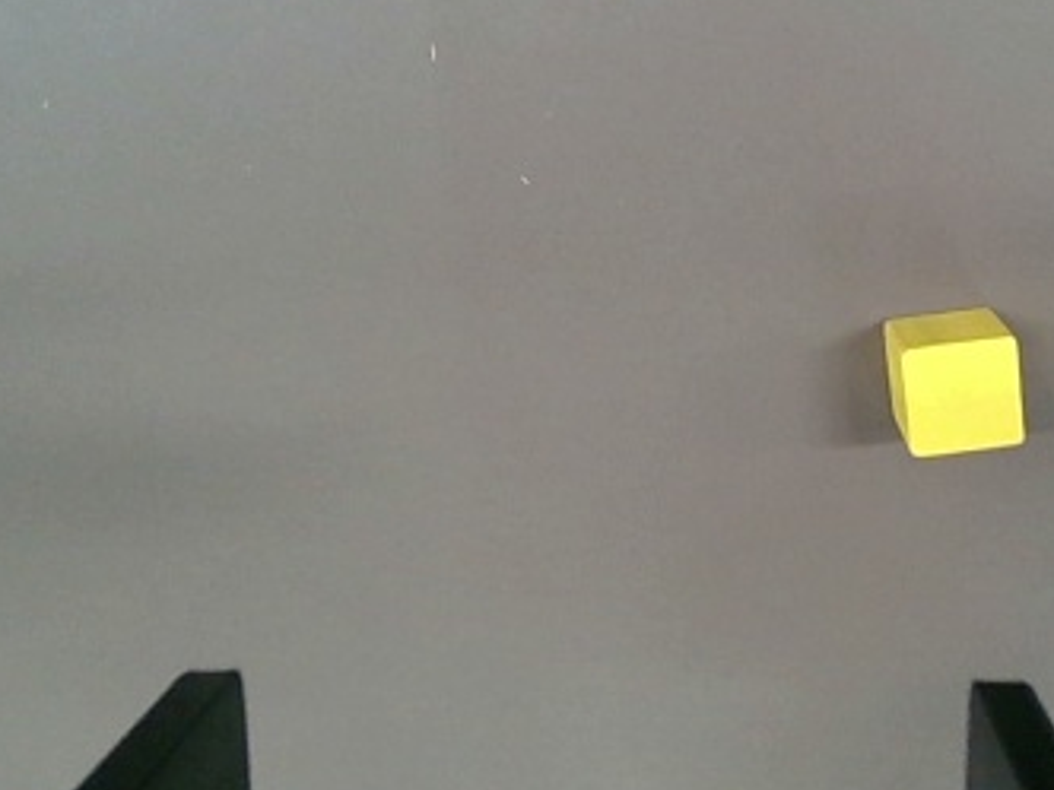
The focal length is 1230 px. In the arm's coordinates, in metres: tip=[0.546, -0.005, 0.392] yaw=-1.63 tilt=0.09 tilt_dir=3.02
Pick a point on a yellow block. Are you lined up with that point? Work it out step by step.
Yellow block: at (953, 382)
Spot straight below the gripper: (671, 218)
Error right in the picture ≈ 0.119 m
Error up in the picture ≈ -0.063 m
Picture right, in the arm's axes = (cos(yaw), sin(yaw)) = (cos(-1.63), sin(-1.63)) = (-0.059, -0.998)
Picture up, in the arm's axes = (-sin(yaw), cos(yaw)) = (0.998, -0.059)
Move = error right × picture right + error up × picture up = 0.119 × (-0.059, -0.998) + (-0.063) × (0.998, -0.059) = (-0.070, -0.115) m
New position = tip + move = (0.546, -0.005) + (-0.070, -0.115) = (0.476, -0.120) m
Distance to move = √((-0.070)² + (-0.115)²) = 0.135 m
Lined up (within 0.02 m)? 0.135 ≥ 0.02, so no
